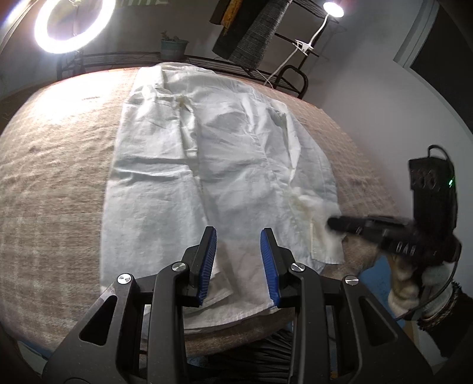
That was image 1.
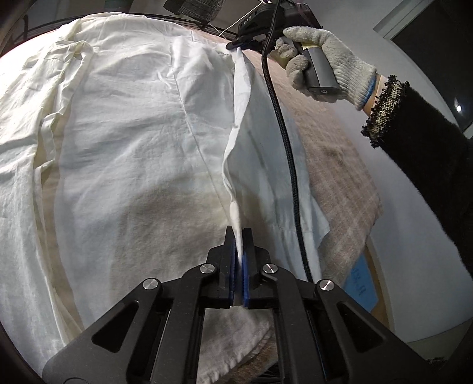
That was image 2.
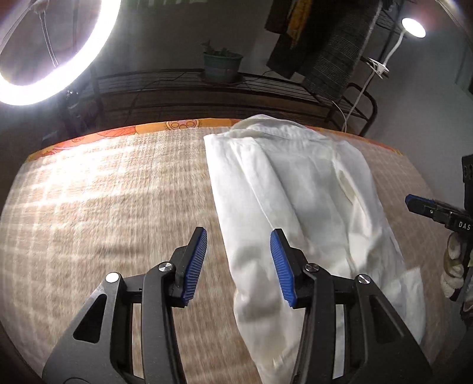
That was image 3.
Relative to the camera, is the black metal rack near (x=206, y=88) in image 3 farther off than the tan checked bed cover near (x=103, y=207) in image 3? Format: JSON {"value": true}
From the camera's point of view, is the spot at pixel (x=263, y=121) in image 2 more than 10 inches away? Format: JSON {"value": false}
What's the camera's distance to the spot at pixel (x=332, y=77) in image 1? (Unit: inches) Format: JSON {"value_in": 41.9}
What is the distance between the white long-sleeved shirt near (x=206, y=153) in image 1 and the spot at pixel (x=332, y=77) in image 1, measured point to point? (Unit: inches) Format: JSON {"value_in": 54.9}
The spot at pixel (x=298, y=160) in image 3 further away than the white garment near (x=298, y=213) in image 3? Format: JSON {"value": true}
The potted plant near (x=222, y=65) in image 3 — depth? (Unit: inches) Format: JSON {"value_in": 20.6}
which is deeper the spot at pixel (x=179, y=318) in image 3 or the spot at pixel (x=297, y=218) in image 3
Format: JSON {"value": "spot at pixel (x=297, y=218) in image 3"}
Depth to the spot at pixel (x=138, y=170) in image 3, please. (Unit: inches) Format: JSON {"value_in": 7.6}
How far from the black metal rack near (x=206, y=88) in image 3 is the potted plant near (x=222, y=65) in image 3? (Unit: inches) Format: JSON {"value_in": 4.0}
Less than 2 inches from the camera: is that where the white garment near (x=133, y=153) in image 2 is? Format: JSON {"value": false}
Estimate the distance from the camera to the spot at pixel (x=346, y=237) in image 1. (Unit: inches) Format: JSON {"value_in": 10.6}
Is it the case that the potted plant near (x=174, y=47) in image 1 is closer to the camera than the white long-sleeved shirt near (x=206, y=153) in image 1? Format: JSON {"value": false}
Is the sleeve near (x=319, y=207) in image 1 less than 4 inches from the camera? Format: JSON {"value": false}
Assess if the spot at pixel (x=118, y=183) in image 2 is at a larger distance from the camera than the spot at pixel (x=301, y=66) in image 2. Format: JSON {"value": false}
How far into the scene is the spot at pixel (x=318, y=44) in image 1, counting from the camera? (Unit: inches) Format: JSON {"value_in": 41.3}
